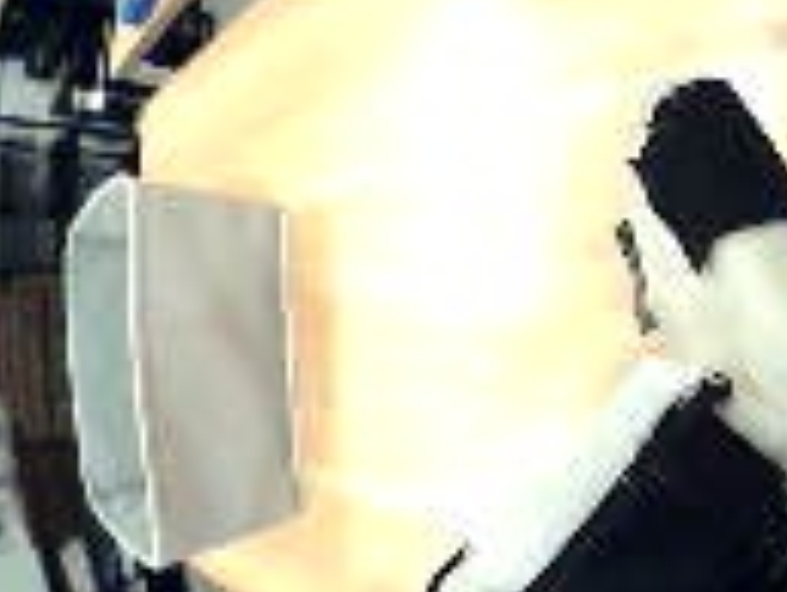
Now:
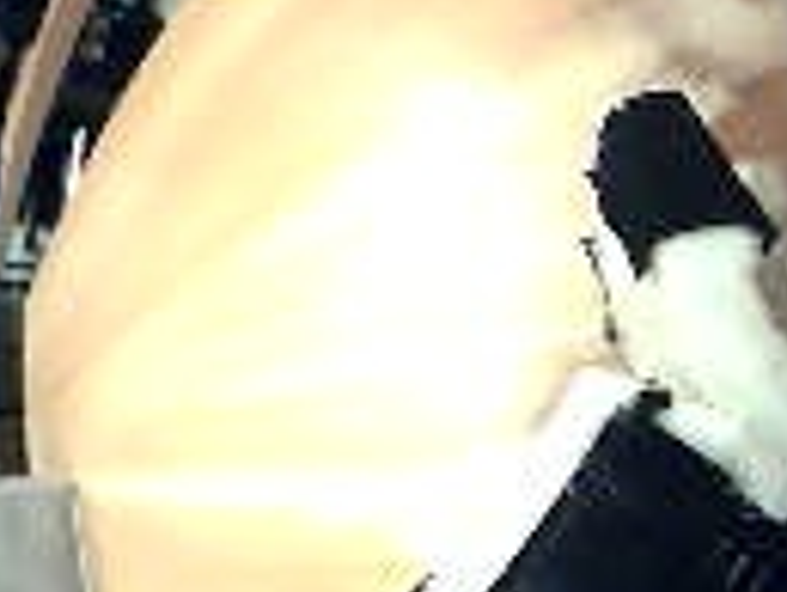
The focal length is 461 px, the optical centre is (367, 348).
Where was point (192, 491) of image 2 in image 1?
[533, 114]
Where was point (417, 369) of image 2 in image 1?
[722, 25]
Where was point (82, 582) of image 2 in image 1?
[279, 290]
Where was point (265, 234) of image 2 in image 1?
out of view
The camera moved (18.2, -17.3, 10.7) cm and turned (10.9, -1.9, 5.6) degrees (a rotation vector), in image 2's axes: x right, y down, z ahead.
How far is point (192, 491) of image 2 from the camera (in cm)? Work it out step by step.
Match in image 1: (533, 114)
Lens distortion: too large to triangulate
Depth ~ 18.9 cm
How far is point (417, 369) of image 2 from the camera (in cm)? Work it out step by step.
Match in image 1: (722, 25)
Lens distortion: too large to triangulate
Depth ~ 10.5 cm
